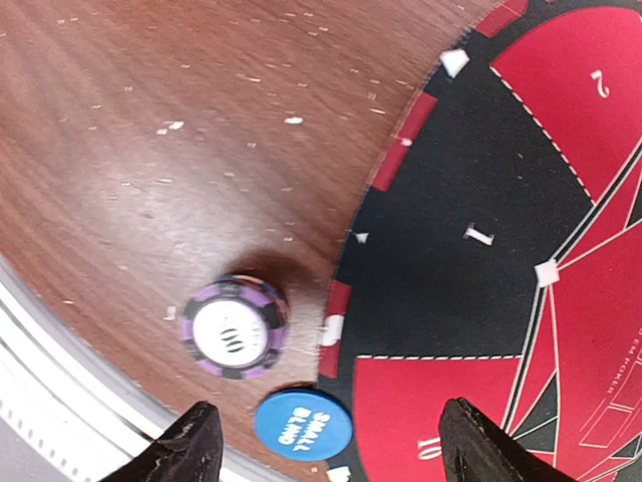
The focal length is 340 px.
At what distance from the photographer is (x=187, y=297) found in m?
0.143

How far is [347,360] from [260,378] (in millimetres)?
42

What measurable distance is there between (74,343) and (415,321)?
18.0 centimetres

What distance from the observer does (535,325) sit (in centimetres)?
14.6

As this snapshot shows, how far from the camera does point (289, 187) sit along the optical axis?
135 mm

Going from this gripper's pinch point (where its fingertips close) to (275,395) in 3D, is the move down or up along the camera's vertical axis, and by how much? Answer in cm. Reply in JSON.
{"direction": "down", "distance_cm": 1.9}

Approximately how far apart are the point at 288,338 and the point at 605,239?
0.171 m

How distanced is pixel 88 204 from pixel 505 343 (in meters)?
0.212

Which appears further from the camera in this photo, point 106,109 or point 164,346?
point 164,346

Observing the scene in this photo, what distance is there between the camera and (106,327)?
145 mm

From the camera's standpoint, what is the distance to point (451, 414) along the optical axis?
0.089 meters

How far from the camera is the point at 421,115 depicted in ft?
0.416

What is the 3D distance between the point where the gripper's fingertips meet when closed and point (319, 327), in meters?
0.056

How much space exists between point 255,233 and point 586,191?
16.0 cm

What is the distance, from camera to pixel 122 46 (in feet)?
0.398

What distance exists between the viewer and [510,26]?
0.394 ft

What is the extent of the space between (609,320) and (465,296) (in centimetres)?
10.6

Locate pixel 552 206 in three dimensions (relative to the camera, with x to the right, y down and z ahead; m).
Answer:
(0.106, -0.015, 0.135)

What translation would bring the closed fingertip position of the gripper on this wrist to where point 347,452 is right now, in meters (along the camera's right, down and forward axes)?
(0.010, 0.059, 0.065)

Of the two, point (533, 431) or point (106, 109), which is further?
point (533, 431)

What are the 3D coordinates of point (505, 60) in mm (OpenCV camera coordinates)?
(80, -79, 123)

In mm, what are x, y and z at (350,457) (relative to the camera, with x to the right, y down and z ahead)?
(13, 118, 158)

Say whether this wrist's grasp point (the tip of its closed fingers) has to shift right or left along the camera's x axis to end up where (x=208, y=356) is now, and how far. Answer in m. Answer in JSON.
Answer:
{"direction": "left", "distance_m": 0.046}

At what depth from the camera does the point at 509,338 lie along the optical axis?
147mm

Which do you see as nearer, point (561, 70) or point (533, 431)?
point (561, 70)
